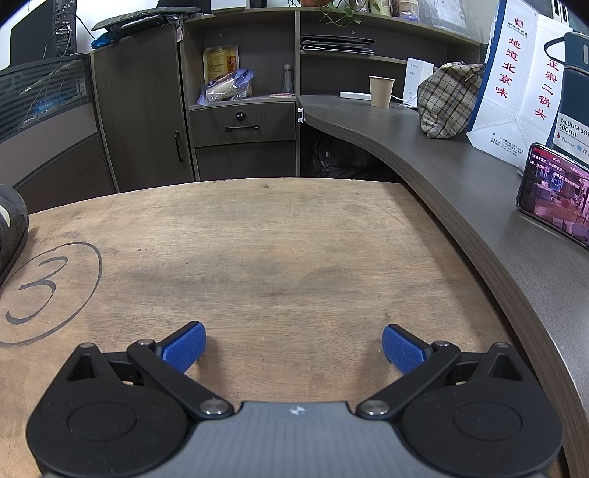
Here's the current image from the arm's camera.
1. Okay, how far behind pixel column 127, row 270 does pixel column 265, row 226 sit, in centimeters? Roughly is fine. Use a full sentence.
The depth gap between pixel column 127, row 270 and the farther pixel column 265, row 226 is 5 cm.
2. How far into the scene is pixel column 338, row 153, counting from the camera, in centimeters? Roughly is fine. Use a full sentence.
The distance between the camera and pixel column 338, row 153 comes out to 105 cm.
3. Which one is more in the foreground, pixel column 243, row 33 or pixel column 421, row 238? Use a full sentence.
Of pixel column 421, row 238 and pixel column 243, row 33, the one nearer the lens is pixel column 421, row 238.
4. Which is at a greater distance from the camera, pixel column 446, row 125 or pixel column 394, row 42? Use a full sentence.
When pixel column 446, row 125 and pixel column 394, row 42 are compared by camera distance, the farther is pixel column 394, row 42.
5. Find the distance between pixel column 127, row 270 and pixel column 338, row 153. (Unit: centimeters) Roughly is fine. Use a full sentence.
Measured in 3D, the distance from pixel column 127, row 270 to pixel column 338, row 153 is 101 cm.
